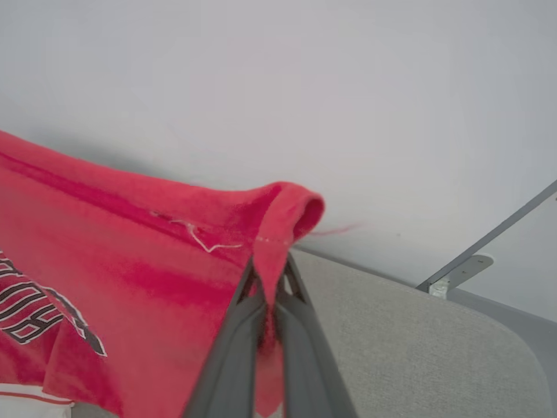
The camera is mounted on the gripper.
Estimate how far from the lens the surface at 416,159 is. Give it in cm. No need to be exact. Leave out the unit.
40

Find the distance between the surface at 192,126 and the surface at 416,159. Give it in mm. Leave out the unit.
344

